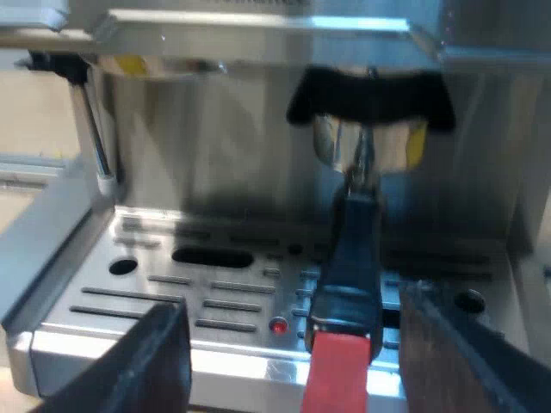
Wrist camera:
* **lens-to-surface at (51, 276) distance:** 35.2 centimetres
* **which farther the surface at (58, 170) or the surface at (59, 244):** The surface at (58, 170)
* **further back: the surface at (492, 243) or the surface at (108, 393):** The surface at (492, 243)
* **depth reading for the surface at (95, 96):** 34.2 centimetres
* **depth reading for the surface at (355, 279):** 19.3 centimetres
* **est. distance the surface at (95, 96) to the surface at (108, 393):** 29.8 centimetres
